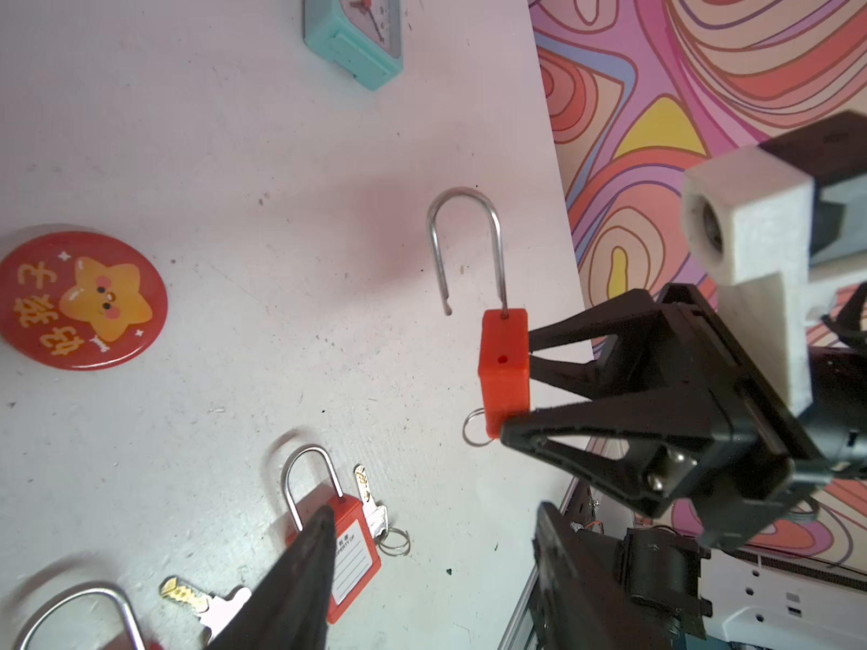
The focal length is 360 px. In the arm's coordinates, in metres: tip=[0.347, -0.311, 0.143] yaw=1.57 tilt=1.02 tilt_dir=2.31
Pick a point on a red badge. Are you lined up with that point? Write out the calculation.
Red badge: pixel (76, 292)
Going straight down, the gripper lands at: (224, 461)
Error right in the picture ≈ -0.059 m
Error up in the picture ≈ 0.066 m
Picture right, in the arm's axes = (cos(yaw), sin(yaw)) = (cos(1.57), sin(1.57)) = (0.001, 1.000)
Picture up, in the arm's axes = (-sin(yaw), cos(yaw)) = (-1.000, 0.001)
Move = error right × picture right + error up × picture up = -0.059 × (0.001, 1.000) + 0.066 × (-1.000, 0.001) = (-0.066, -0.059) m
Goal = tip + move = (0.347, -0.311) + (-0.066, -0.059) = (0.281, -0.370) m
Distance to move = √((-0.066)² + (-0.059)²) = 0.089 m
Lined up (within 0.02 m)? 0.089 ≥ 0.02, so no
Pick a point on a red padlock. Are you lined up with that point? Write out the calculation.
Red padlock: pixel (506, 326)
Going straight down, the gripper lands at: (224, 461)
Error right in the picture ≈ 0.070 m
Error up in the picture ≈ 0.058 m
Picture right, in the arm's axes = (cos(yaw), sin(yaw)) = (cos(1.57), sin(1.57)) = (0.001, 1.000)
Picture up, in the arm's axes = (-sin(yaw), cos(yaw)) = (-1.000, 0.001)
Move = error right × picture right + error up × picture up = 0.070 × (0.001, 1.000) + 0.058 × (-1.000, 0.001) = (-0.058, 0.070) m
Goal = tip + move = (0.347, -0.311) + (-0.058, 0.070) = (0.289, -0.241) m
Distance to move = √((-0.058)² + 0.070²) = 0.091 m
Lined up (within 0.02 m)? 0.091 ≥ 0.02, so no
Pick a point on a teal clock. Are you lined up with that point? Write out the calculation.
Teal clock: pixel (354, 32)
Going straight down, the gripper lands at: (224, 461)
Error right in the picture ≈ 0.041 m
Error up in the picture ≈ 0.228 m
Picture right, in the arm's axes = (cos(yaw), sin(yaw)) = (cos(1.57), sin(1.57)) = (0.001, 1.000)
Picture up, in the arm's axes = (-sin(yaw), cos(yaw)) = (-1.000, 0.001)
Move = error right × picture right + error up × picture up = 0.041 × (0.001, 1.000) + 0.228 × (-1.000, 0.001) = (-0.228, 0.041) m
Goal = tip + move = (0.347, -0.311) + (-0.228, 0.041) = (0.119, -0.270) m
Distance to move = √((-0.228)² + 0.041²) = 0.232 m
Lined up (within 0.02 m)? 0.232 ≥ 0.02, so no
